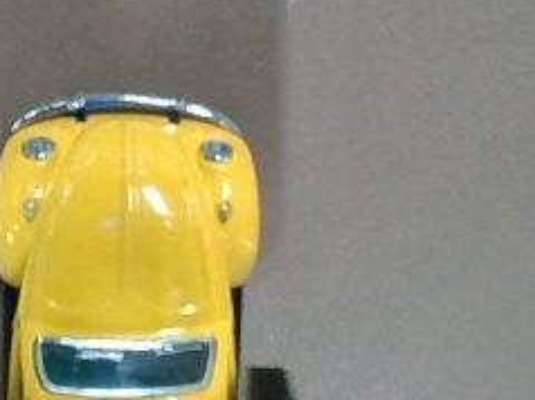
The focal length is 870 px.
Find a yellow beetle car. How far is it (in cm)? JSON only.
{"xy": [124, 196], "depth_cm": 14.2}
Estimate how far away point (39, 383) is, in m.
0.139
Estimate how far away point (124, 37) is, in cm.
16.6
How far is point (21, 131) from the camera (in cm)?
15.6
